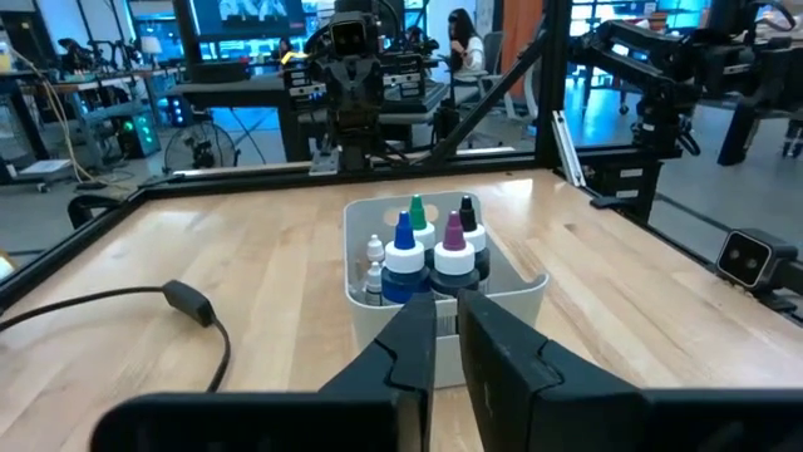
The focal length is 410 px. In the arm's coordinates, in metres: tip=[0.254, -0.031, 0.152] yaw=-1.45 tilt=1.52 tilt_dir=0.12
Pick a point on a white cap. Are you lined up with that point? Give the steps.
White cap: at (403, 259)
Spot straight below the gripper: below the picture
Offset right in the picture ≈ -0.014 m
Offset up in the picture ≈ 0.146 m
Picture right, in the arm's axes = (cos(yaw), sin(yaw)) = (cos(-1.45), sin(-1.45)) = (0.121, -0.993)
Picture up, in the arm's axes = (-sin(yaw), cos(yaw)) = (0.993, 0.121)
Move = offset right × picture right + offset up × picture up = -0.014 × (0.121, -0.993) + 0.146 × (0.993, 0.121) = (0.143, 0.032) m
New position = tip + move = (0.254, -0.031) + (0.143, 0.032) = (0.397, 0.001) m
Distance to move = √(0.143² + 0.032²) = 0.147 m
Lined up (within 0.02 m)? 0.147 ≥ 0.02, so no
